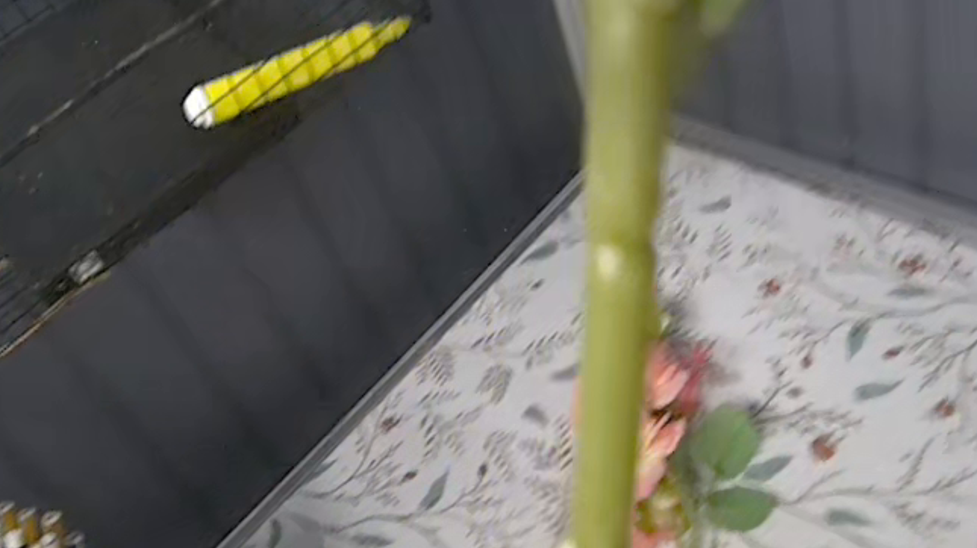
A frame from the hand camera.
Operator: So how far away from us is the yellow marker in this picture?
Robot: The yellow marker sits about 43.8 centimetres away.
